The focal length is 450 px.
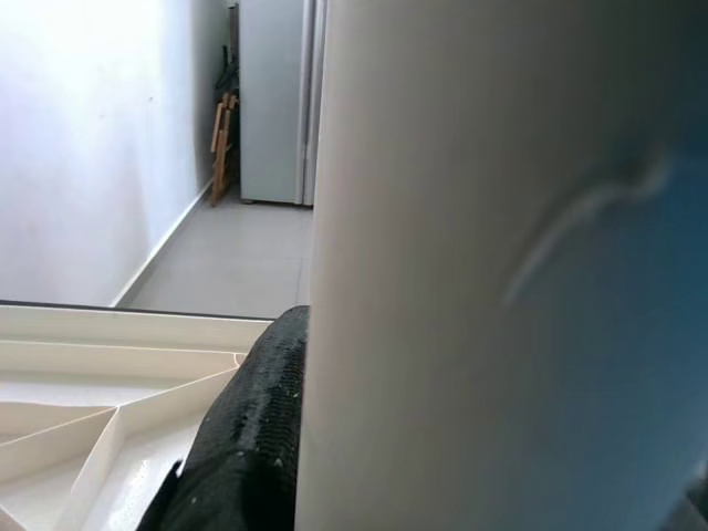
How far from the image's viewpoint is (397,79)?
53 millimetres

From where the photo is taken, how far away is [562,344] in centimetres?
5.8

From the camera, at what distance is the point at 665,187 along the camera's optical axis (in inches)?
1.98

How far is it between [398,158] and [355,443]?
42 millimetres

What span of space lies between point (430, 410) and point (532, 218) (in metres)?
0.029

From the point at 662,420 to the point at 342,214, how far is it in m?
0.053

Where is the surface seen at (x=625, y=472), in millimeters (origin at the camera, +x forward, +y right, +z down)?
(64, 38, 30)

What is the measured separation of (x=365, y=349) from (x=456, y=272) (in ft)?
0.057

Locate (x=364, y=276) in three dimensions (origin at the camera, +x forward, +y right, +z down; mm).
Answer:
(61, 1, 1)

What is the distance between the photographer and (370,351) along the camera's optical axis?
0.206 feet

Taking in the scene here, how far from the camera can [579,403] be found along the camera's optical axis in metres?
0.061

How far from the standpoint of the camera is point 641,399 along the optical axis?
2.40 inches

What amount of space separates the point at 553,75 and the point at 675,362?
4.0 cm

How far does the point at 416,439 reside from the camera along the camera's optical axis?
2.51 inches

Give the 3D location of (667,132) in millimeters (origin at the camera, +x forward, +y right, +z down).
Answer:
(48, 33, -15)

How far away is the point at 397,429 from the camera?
0.064 metres

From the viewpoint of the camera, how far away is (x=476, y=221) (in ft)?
0.174

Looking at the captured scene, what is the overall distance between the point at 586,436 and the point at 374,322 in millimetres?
34
